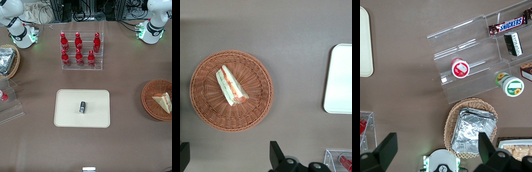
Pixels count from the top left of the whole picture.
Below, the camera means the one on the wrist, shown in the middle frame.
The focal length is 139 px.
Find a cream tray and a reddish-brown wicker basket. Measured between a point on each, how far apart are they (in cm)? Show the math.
Cream tray: at (345, 79), depth ≈ 53.3 cm
Reddish-brown wicker basket: at (206, 108), depth ≈ 52.8 cm
Difference across the image ≈ 54.8 cm
Depth difference = 53.3 - 52.8 = 0.5 cm
Distance = sqrt(difference across the image^2 + depth difference^2) = sqrt(54.8^2 + 0.5^2) = 54.8 cm
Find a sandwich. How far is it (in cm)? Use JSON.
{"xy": [230, 86], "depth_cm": 43.4}
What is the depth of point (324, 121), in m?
0.57
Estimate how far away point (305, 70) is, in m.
0.53
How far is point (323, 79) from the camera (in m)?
0.53
